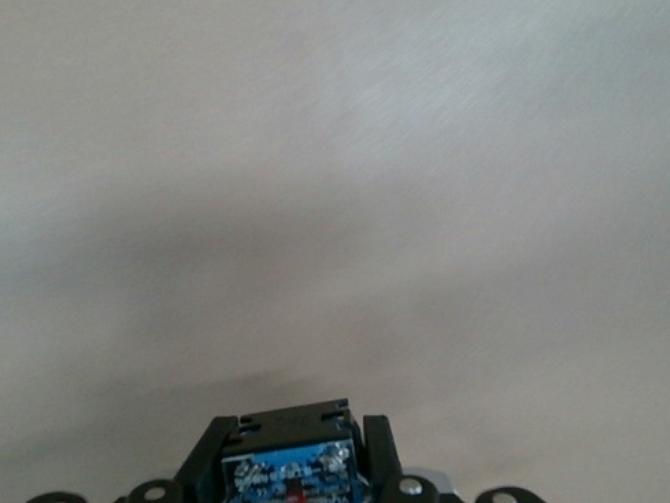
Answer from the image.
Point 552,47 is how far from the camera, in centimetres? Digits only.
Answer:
19.5
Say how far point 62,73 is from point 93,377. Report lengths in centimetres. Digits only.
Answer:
11.6
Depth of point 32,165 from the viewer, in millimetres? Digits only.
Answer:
195
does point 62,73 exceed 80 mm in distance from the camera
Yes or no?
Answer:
Yes.
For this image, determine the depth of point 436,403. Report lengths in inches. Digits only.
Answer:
8.6
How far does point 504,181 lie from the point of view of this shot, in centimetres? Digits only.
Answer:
20.3
